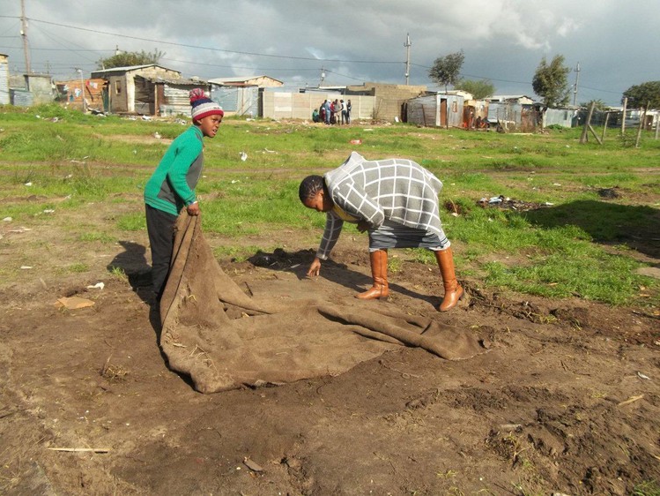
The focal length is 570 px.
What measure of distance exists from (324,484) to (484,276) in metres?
3.83

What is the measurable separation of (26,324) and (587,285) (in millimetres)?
4935

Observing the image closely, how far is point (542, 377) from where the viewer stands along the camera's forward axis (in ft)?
11.9

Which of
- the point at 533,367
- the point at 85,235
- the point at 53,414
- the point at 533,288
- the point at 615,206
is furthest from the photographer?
the point at 615,206

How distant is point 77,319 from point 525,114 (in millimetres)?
40796

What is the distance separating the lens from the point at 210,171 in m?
13.3

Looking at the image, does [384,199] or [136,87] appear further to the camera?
[136,87]

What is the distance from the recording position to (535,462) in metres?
2.72

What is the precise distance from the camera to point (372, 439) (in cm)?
290

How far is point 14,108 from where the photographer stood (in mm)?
29581

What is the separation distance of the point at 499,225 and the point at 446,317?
12.7 feet

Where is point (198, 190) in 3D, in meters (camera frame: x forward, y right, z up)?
(10.26, -2.36, 1.04)

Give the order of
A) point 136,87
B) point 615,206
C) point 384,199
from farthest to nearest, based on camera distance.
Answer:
point 136,87, point 615,206, point 384,199

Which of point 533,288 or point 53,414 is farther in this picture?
point 533,288

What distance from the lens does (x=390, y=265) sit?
6.16 metres

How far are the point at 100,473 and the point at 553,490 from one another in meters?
2.06

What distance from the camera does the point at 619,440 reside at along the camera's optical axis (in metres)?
2.88

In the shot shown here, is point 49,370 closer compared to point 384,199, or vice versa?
point 49,370

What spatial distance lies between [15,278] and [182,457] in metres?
3.51

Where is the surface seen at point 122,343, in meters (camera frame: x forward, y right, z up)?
(4.06, -1.47, -0.68)

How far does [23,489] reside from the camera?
2.48 metres

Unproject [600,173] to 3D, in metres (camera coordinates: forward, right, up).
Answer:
(15.50, 7.35, 2.02)

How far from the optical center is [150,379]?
3577 mm
